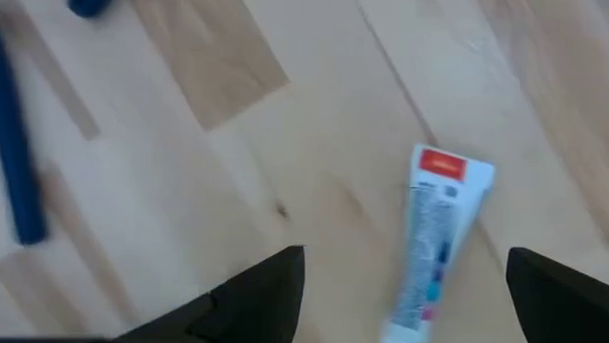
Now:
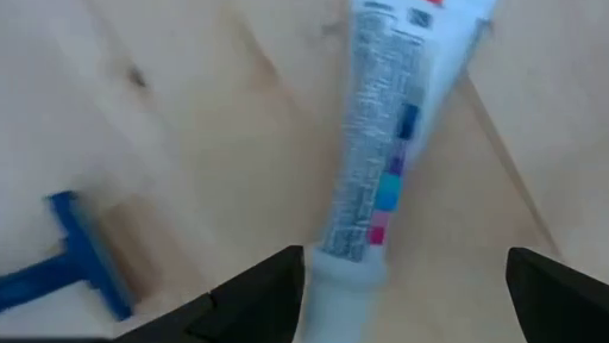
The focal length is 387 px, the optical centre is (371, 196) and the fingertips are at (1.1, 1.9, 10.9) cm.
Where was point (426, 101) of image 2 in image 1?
[455, 239]
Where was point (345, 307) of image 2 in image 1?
out of view
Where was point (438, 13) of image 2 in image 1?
[460, 187]
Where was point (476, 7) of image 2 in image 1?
[482, 183]
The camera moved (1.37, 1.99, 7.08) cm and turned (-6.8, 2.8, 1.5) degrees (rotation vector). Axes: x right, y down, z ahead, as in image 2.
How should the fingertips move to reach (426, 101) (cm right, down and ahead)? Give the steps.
Same point in image 1: (455, 239)
Lens distortion: small
Without the rotation = (455, 239) rotated by (6.8, -2.8, -1.5) degrees = (435, 191)
Parallax in y = 191 - 101 = 90 px
Pixels from centre = 191 - 196 = -5 px
Depth = (focal length * move down - pixels from centre * move ahead) / parallax = (387 * 1.99 - (-5) * 7.08) / 90 = (770.13 - (-35.4)) / 90 = 805.53 / 90 = 9.0 cm
Right of the camera = (x - centre x) * depth / focal length = (426 - 371) * 9.0 / 387 = 1.3 cm
Down from the camera = (y - centre y) * depth / focal length = (101 - 196) * 9.0 / 387 = -2.2 cm
From the fingertips = (right, down, depth) - fingertips = (1.3, -2.2, 9.0) - (1.1, 1.9, 10.9) = (0.2, -4.1, -1.9) cm
Between the fingers? no
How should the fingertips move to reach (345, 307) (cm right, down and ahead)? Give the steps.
Same point in image 1: out of view, so can't triangulate
Depth by eye ~ 9.8 cm
Right of the camera = (x - centre x) * depth / focal length = (345 - 371) * 9.8 / 387 = -0.7 cm
Down from the camera = (y - centre y) * depth / focal length = (307 - 196) * 9.8 / 387 = 2.8 cm
From the fingertips = (right, down, depth) - fingertips = (-0.7, 2.8, 9.8) - (1.1, 1.9, 10.9) = (-1.8, 0.9, -1.1) cm
Between the fingers? yes
